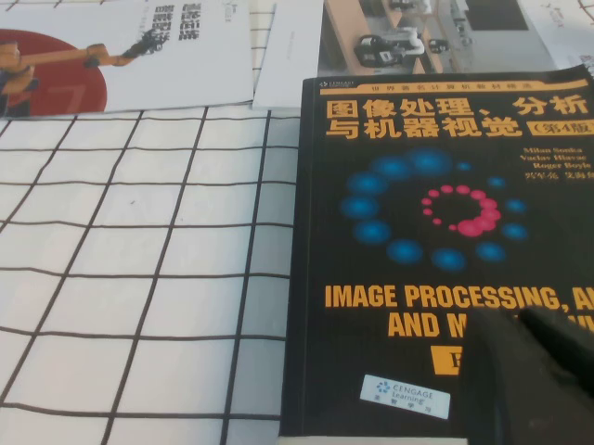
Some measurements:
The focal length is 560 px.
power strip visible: No
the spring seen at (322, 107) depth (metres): Spring not visible
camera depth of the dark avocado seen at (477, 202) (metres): Dark avocado not found
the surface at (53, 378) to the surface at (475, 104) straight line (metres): 0.292
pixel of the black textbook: (437, 232)
